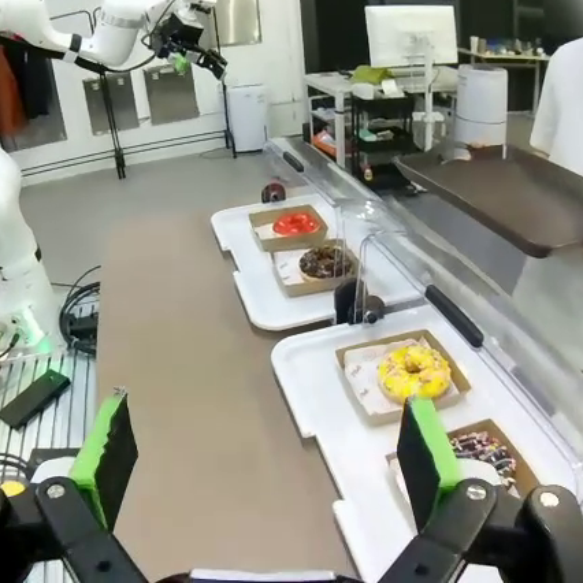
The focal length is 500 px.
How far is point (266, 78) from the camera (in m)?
3.869
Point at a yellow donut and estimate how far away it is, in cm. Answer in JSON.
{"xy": [412, 370], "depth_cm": 59.0}
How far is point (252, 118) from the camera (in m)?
3.837
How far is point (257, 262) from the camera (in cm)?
87.8
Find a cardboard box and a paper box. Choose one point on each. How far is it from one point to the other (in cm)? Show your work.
Cardboard box: pixel (263, 219), depth ≈ 101.4 cm
Paper box: pixel (357, 360), depth ≈ 61.5 cm
Gap across the image ≈ 23.6 cm
Depth gap = 101.4 − 61.5 = 39.9 cm
Total distance = √(gap across the image² + depth gap²) = √(23.6² + 39.9²) = 46.4 cm
